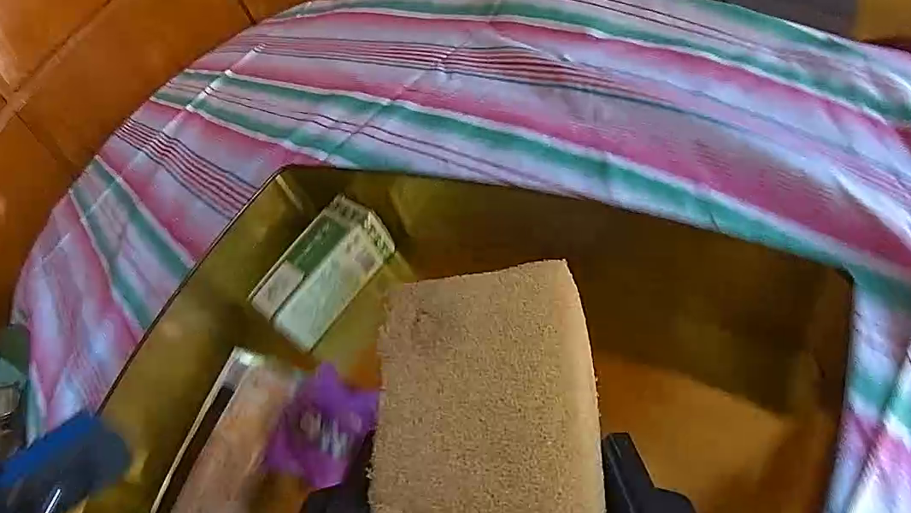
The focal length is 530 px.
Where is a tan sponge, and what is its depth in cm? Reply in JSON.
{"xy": [487, 469], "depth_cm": 8.9}
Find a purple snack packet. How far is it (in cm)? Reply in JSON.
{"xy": [326, 423], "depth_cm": 18.3}
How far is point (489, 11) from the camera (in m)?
0.39
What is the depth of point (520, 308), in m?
0.12
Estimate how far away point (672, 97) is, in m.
0.27
